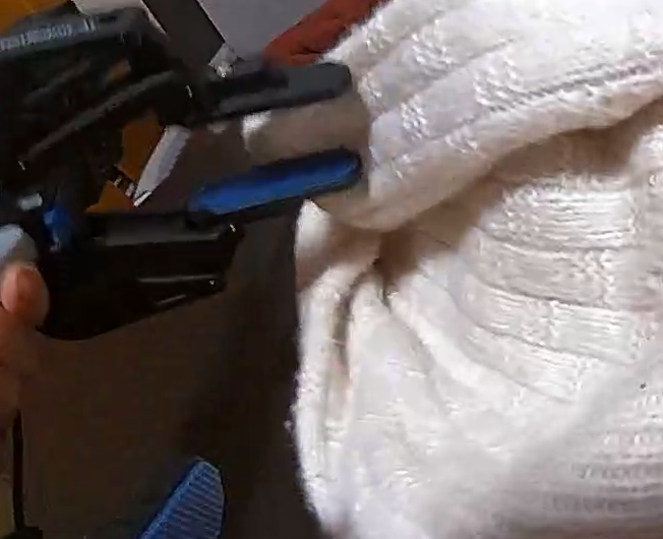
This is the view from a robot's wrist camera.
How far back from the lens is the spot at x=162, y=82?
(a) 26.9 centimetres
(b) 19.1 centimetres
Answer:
(b) 19.1 centimetres
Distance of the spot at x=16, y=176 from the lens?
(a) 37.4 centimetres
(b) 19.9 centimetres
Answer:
(b) 19.9 centimetres
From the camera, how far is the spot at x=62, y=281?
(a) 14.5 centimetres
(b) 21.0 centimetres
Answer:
(b) 21.0 centimetres
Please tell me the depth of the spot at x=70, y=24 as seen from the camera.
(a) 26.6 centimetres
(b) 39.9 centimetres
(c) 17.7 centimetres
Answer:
(c) 17.7 centimetres
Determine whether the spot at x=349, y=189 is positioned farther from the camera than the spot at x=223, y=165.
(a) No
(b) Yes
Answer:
(a) No
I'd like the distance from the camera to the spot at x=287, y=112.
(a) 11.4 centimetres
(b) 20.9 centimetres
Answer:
(b) 20.9 centimetres
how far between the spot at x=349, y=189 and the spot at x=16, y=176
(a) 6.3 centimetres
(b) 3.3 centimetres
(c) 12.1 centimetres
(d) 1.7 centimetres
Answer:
(c) 12.1 centimetres
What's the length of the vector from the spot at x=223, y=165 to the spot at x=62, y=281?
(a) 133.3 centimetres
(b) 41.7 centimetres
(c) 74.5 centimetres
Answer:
(b) 41.7 centimetres
